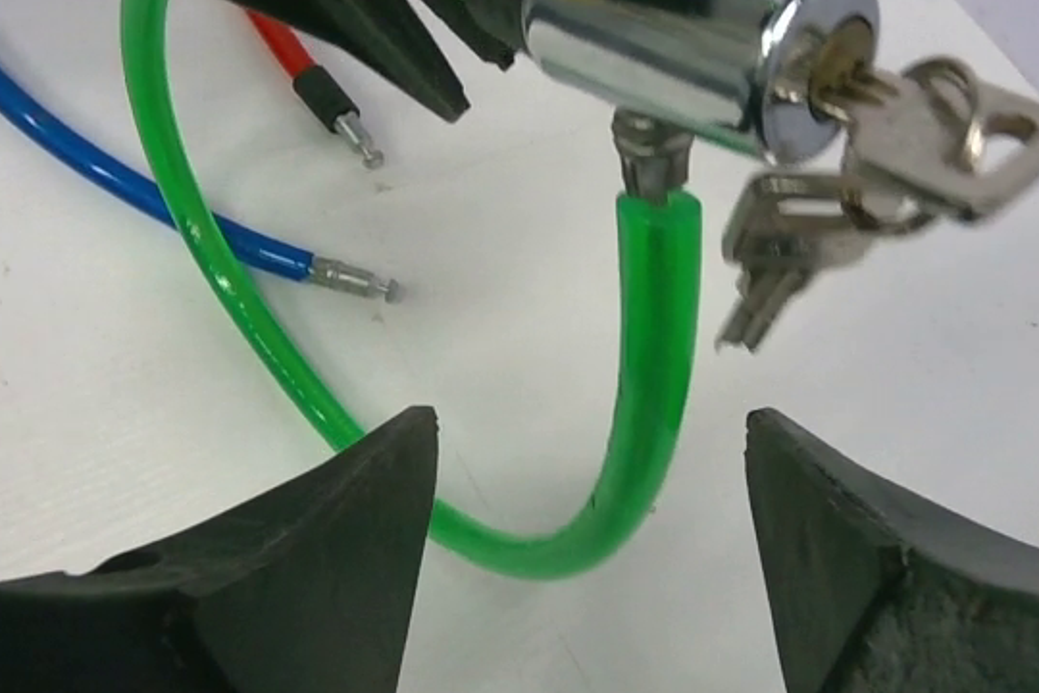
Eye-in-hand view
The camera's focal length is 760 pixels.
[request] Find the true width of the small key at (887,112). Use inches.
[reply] 0.8
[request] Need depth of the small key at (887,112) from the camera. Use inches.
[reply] 3.0
